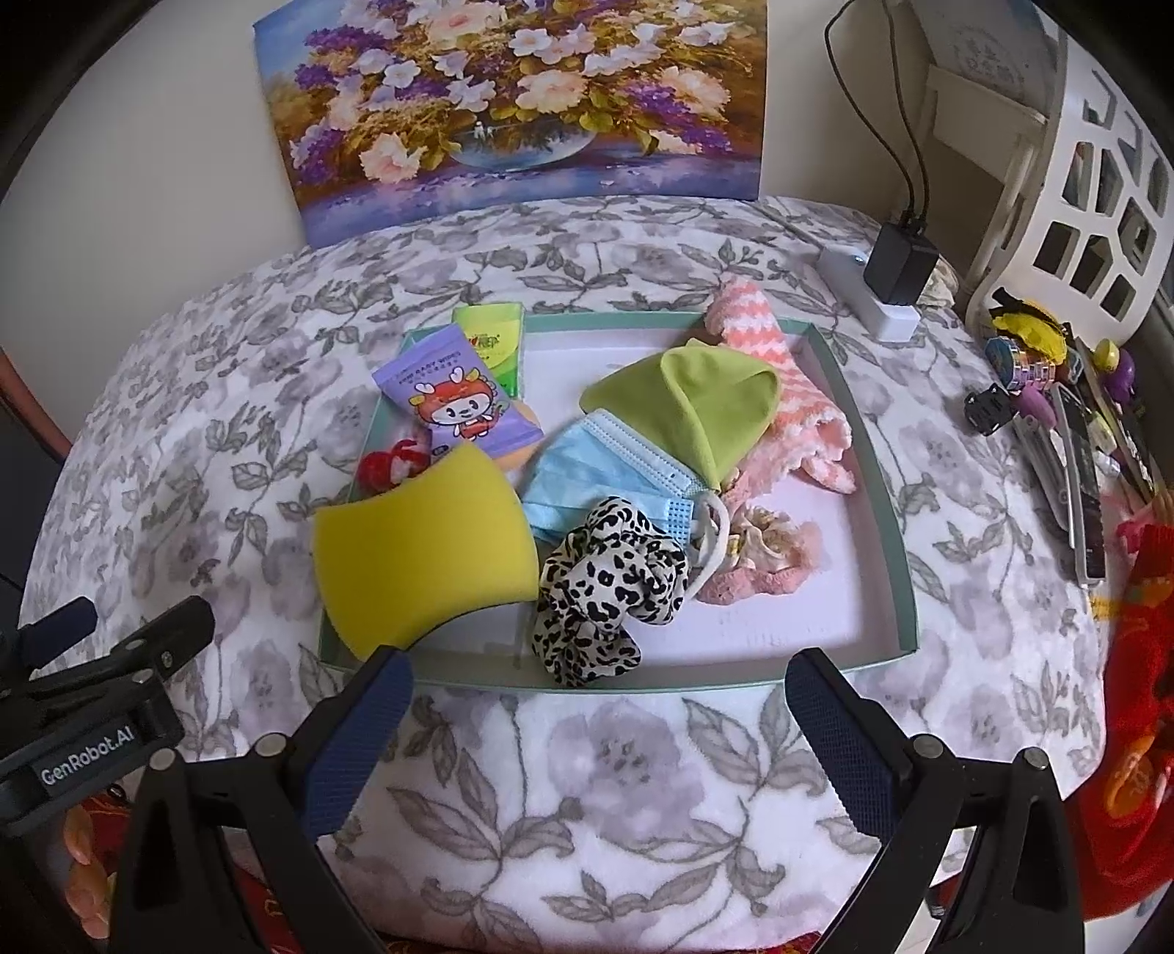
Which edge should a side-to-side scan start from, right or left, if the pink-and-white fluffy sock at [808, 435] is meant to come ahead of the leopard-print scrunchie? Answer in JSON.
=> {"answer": "right"}
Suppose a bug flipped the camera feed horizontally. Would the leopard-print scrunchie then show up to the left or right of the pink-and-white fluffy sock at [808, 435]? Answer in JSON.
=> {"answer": "right"}
